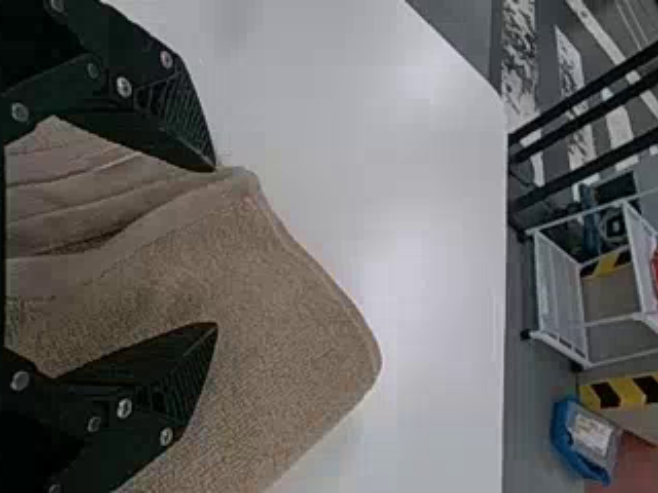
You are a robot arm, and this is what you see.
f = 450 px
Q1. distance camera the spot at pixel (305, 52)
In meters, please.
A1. 0.40 m.

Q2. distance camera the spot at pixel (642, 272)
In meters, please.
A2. 1.59 m.

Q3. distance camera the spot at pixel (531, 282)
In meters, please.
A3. 2.01 m.

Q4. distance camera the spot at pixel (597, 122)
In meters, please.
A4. 3.54 m.

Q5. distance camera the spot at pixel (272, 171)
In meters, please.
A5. 0.34 m.

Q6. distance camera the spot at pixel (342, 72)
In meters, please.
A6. 0.42 m.

